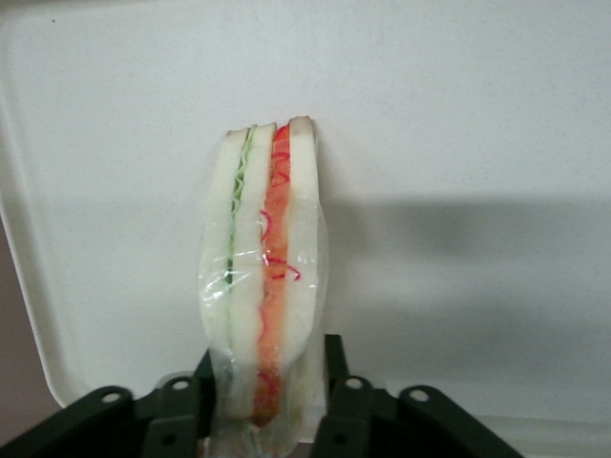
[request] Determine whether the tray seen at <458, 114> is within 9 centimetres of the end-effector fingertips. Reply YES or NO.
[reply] NO.
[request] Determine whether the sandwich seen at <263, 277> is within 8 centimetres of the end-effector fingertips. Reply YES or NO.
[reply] YES.
